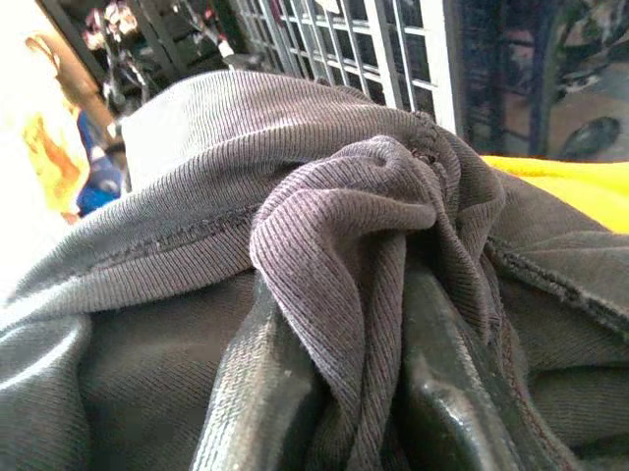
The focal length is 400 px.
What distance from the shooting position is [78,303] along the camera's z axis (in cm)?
8.4

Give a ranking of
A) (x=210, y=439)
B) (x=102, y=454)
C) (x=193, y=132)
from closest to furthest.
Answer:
1. (x=210, y=439)
2. (x=102, y=454)
3. (x=193, y=132)

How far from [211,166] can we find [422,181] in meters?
0.042

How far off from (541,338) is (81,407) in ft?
0.311

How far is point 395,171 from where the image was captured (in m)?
0.067

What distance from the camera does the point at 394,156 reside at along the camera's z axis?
0.070 meters

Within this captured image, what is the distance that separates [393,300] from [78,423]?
0.195 ft

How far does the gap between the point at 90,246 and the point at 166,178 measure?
0.080ft

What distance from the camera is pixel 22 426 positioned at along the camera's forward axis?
67 millimetres

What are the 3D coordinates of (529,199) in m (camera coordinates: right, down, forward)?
(0.064, -0.009, 0.119)

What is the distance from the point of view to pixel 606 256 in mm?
85

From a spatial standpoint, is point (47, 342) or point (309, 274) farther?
point (47, 342)

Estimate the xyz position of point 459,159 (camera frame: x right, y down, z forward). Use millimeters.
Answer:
(35, -17, 98)

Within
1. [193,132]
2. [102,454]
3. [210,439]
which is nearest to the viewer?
[210,439]

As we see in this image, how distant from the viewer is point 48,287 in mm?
88

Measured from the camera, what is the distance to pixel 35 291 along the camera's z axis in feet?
0.291

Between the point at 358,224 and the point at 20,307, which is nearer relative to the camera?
the point at 358,224

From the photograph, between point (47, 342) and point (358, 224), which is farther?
point (47, 342)

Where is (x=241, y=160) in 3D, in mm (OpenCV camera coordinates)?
(-15, -14, 82)

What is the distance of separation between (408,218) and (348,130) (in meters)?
0.030

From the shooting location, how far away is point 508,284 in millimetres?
96

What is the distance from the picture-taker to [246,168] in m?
0.084

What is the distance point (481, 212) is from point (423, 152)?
0.062 feet
